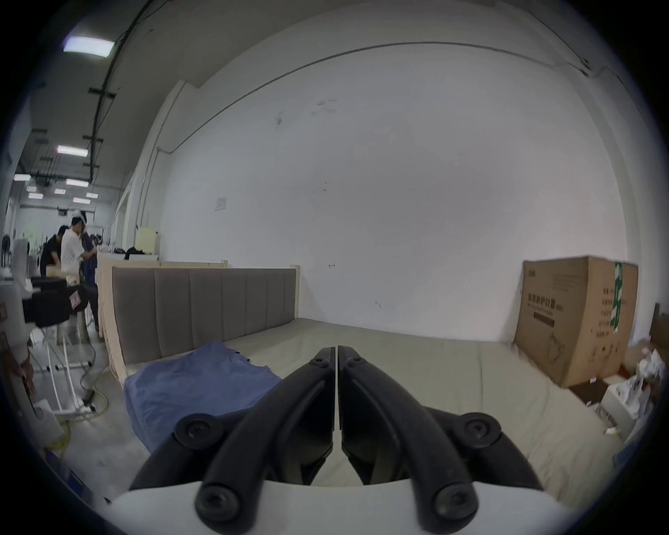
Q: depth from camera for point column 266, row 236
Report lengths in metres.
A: 1.585 m
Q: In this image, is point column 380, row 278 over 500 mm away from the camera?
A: Yes
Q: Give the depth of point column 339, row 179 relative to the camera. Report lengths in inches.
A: 52.1 in
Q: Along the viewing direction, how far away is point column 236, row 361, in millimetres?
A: 632 mm
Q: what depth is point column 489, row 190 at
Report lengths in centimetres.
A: 91.1 cm
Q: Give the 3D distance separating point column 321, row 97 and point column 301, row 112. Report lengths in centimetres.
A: 24.6 cm
